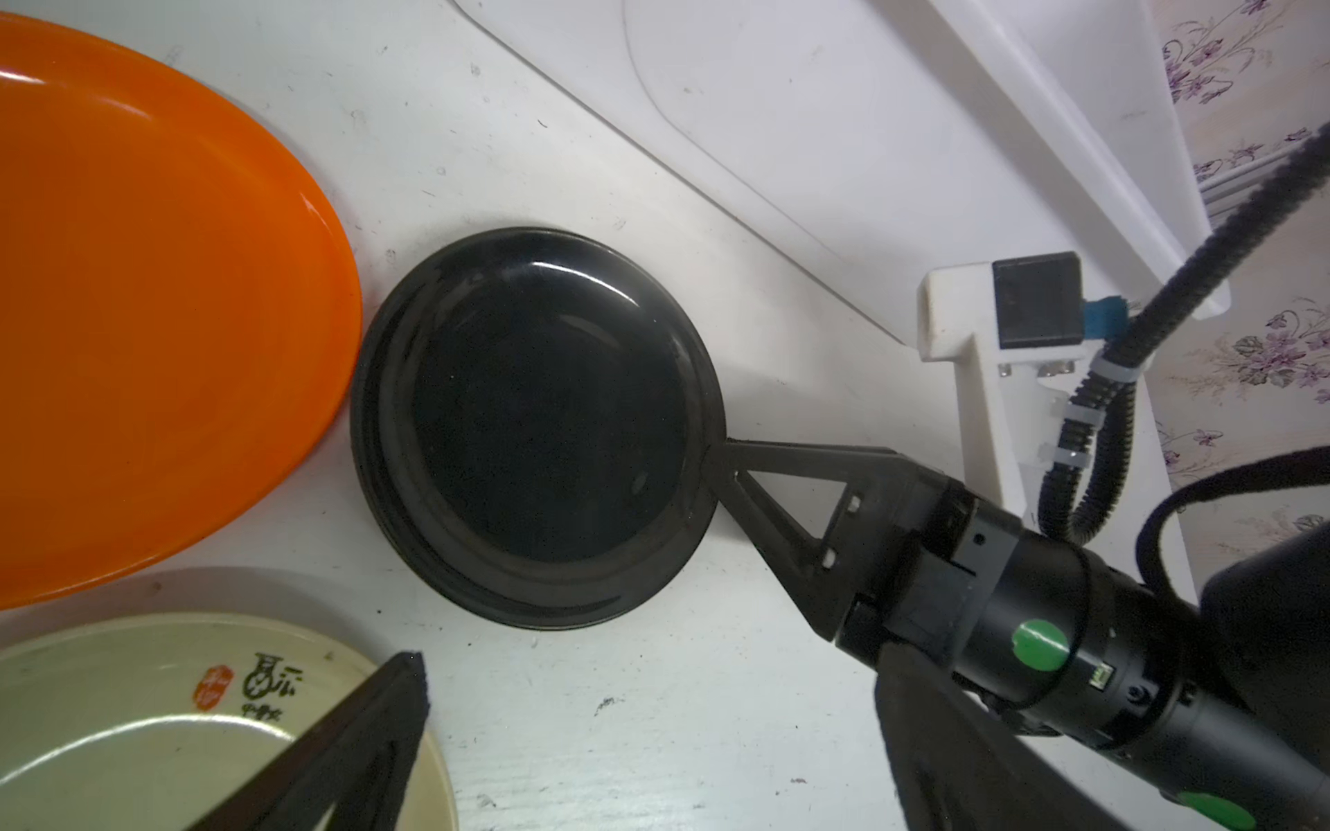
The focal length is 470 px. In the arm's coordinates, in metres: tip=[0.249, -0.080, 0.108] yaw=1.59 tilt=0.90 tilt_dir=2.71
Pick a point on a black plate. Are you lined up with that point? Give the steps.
Black plate: at (537, 417)
Spot straight below the gripper: (548, 631)
Offset right in the picture ≈ -0.007 m
Offset up in the picture ≈ 0.075 m
Picture right, in the arm's axes = (cos(yaw), sin(yaw)) = (cos(1.59), sin(1.59)) = (-0.019, 1.000)
Picture up, in the arm's axes = (-sin(yaw), cos(yaw)) = (-1.000, -0.019)
Move = offset right × picture right + offset up × picture up = -0.007 × (-0.019, 1.000) + 0.075 × (-1.000, -0.019) = (-0.075, -0.008) m
New position = tip + move = (0.249, -0.080) + (-0.075, -0.008) = (0.174, -0.088) m
Distance to move = √((-0.075)² + (-0.008)²) = 0.075 m
Lined up (within 0.02 m)? 0.075 ≥ 0.02, so no
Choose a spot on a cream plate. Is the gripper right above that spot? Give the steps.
Cream plate: at (149, 708)
Spot straight below the gripper: (548, 631)
Offset right in the picture ≈ -0.100 m
Offset up in the picture ≈ -0.012 m
Picture right, in the arm's axes = (cos(yaw), sin(yaw)) = (cos(1.59), sin(1.59)) = (-0.019, 1.000)
Picture up, in the arm's axes = (-sin(yaw), cos(yaw)) = (-1.000, -0.019)
Move = offset right × picture right + offset up × picture up = -0.100 × (-0.019, 1.000) + (-0.012) × (-1.000, -0.019) = (0.014, -0.100) m
New position = tip + move = (0.249, -0.080) + (0.014, -0.100) = (0.263, -0.180) m
Distance to move = √(0.014² + (-0.100)²) = 0.101 m
Lined up (within 0.02 m)? 0.101 ≥ 0.02, so no
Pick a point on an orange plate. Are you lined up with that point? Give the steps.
Orange plate: at (182, 296)
Spot straight below the gripper: (548, 631)
Offset right in the picture ≈ -0.117 m
Offset up in the picture ≈ 0.093 m
Picture right, in the arm's axes = (cos(yaw), sin(yaw)) = (cos(1.59), sin(1.59)) = (-0.019, 1.000)
Picture up, in the arm's axes = (-sin(yaw), cos(yaw)) = (-1.000, -0.019)
Move = offset right × picture right + offset up × picture up = -0.117 × (-0.019, 1.000) + 0.093 × (-1.000, -0.019) = (-0.091, -0.119) m
New position = tip + move = (0.249, -0.080) + (-0.091, -0.119) = (0.158, -0.199) m
Distance to move = √((-0.091)² + (-0.119)²) = 0.150 m
Lined up (within 0.02 m)? 0.150 ≥ 0.02, so no
